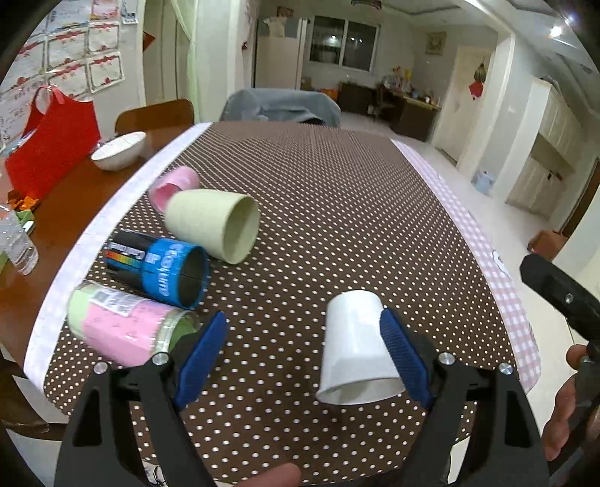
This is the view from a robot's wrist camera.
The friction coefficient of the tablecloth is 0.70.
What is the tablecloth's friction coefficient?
0.70
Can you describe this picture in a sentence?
A two-fingered gripper with blue pads reaches over a table covered by a brown polka-dot cloth, with a white cup and several other cups and containers lying on it in a home.
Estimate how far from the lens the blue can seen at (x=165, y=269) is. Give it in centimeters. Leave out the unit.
17.9
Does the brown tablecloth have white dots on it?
Yes, it is covered in white dots.
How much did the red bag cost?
Can't tell from the photo.
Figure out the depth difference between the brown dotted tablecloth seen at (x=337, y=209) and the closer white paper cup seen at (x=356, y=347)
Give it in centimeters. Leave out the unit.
20.5
